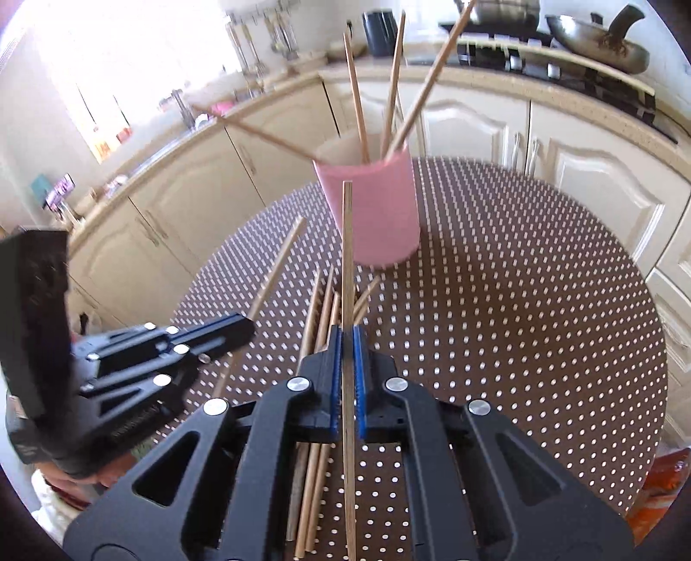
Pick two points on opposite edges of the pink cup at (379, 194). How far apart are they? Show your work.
Real span ~ 7.5 cm
Edges: (332, 213), (414, 182)
Span in pixels = sqrt((414 - 332)**2 + (213 - 182)**2) = 88 px
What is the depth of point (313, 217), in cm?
34.3
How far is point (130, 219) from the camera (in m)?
0.722
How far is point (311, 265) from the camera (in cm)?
28.8
